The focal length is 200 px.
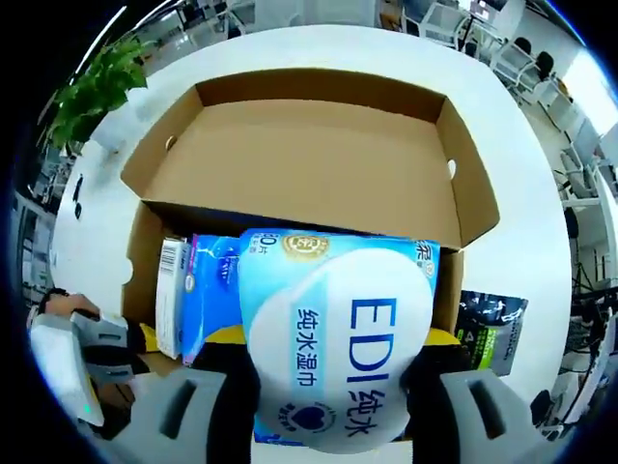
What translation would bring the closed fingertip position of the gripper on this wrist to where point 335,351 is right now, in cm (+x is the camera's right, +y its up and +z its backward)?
(-0.7, 1.0, 5.7)

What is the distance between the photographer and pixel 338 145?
0.510 ft

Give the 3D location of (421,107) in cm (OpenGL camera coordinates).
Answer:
(10.1, 13.3, -16.3)

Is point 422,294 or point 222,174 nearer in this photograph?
point 422,294

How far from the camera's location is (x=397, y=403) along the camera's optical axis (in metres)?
0.07

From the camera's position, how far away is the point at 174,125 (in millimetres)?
154

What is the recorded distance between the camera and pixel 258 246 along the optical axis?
0.253ft

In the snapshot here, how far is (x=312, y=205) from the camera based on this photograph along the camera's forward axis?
134 millimetres

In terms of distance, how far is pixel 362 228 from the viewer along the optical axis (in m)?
0.13

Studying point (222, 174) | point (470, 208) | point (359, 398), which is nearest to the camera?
point (359, 398)

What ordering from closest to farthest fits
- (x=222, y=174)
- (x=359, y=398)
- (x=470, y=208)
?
(x=359, y=398) → (x=470, y=208) → (x=222, y=174)

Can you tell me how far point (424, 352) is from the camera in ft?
0.24

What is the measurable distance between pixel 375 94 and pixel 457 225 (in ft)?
0.48

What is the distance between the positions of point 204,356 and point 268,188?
114 millimetres

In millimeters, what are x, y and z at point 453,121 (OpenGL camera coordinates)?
(121, 107, -139)

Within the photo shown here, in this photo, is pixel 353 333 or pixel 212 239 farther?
pixel 212 239

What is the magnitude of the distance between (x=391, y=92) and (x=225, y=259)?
220mm

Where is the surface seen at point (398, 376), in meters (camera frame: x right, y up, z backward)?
(0.033, -0.063, -0.071)

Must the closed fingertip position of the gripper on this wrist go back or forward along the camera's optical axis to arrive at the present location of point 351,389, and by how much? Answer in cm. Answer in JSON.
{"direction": "back", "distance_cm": 5.8}

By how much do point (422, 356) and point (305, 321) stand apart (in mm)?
55

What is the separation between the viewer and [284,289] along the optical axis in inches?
2.86

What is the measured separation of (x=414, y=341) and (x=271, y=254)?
0.07 metres

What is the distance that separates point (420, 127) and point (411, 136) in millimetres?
25

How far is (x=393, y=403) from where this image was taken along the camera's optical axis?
2.73 inches

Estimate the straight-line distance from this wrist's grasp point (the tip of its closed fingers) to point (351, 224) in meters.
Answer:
0.06

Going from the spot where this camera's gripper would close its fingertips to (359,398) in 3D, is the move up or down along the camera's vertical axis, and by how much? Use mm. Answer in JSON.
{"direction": "down", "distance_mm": 18}

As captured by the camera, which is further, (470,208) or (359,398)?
(470,208)
